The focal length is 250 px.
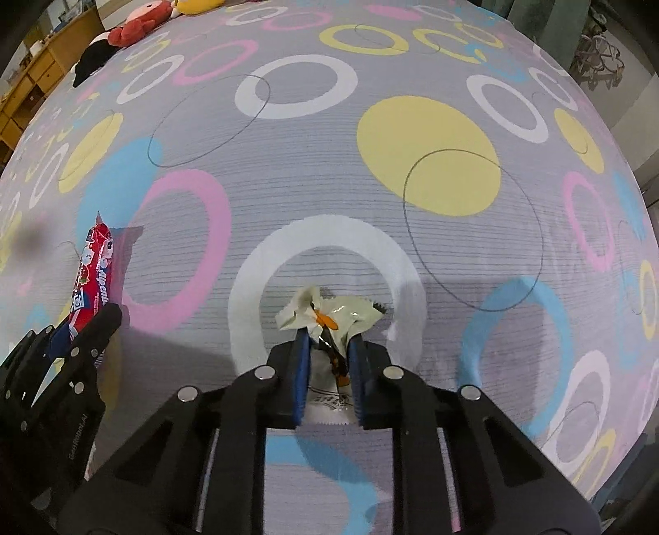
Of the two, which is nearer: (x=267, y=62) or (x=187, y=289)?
(x=187, y=289)

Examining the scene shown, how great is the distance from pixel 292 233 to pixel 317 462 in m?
0.123

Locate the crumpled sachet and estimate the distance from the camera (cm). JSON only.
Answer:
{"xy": [330, 319], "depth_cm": 11.4}

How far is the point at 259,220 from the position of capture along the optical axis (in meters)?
0.136

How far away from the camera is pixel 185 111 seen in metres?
0.168

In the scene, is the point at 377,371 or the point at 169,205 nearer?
the point at 377,371

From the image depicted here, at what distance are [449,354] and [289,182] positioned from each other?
0.131 meters

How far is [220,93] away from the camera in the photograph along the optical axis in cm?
17.4

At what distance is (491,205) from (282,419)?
165mm

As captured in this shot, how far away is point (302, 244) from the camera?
13.2cm

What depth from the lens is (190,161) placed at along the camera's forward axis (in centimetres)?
15.0

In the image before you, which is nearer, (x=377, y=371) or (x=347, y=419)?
(x=377, y=371)

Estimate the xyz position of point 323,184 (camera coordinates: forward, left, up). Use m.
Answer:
(0.142, 0.004, 0.047)

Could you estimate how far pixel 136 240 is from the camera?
0.439 feet

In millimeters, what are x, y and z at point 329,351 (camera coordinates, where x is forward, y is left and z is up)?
(111, 0, -39)

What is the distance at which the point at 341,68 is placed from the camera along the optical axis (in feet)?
0.592

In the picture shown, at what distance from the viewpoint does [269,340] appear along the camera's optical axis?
0.388 feet

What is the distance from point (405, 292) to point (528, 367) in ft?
0.315
